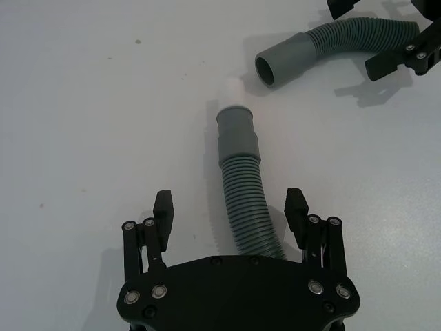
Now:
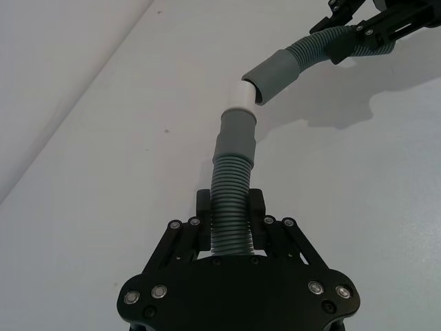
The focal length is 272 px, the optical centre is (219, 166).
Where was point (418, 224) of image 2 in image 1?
[404, 197]
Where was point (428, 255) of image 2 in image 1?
[407, 229]
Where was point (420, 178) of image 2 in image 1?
[414, 152]
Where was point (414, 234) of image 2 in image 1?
[398, 206]
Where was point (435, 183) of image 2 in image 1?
[427, 160]
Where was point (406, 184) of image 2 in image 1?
[399, 155]
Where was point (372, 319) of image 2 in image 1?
hidden
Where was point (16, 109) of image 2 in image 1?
out of view
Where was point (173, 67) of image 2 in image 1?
out of view
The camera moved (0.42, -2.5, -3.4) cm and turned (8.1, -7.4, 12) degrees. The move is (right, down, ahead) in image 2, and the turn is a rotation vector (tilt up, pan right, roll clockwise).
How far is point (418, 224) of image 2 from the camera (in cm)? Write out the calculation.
In image 1: (404, 197)
Lens distortion: small
Corrected for the turn = (404, 197) rotated by (-8.1, 7.4, -12) degrees = (472, 193)
Disparity in x = 472 - 418 = 54 px
Pixels from centre = 472 - 219 = 253 px
Depth = (focal length · move right - pixels from centre · move ahead) / disparity = (272 · 0.42 - 253 · (-3.4)) / 54 = (114.24 - (-860.2)) / 54 = 974.44 / 54 = 18.0 cm
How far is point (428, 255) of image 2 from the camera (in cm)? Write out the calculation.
In image 1: (407, 229)
Lens distortion: small
Corrected for the turn = (407, 229) rotated by (-8.1, 7.4, -12) degrees = (488, 229)
Disparity in x = 488 - 428 = 60 px
Pixels from centre = 488 - 219 = 269 px
Depth = (focal length · move right - pixels from centre · move ahead) / disparity = (272 · 0.42 - 269 · (-3.4)) / 60 = (114.24 - (-914.6)) / 60 = 1028.84 / 60 = 17.1 cm
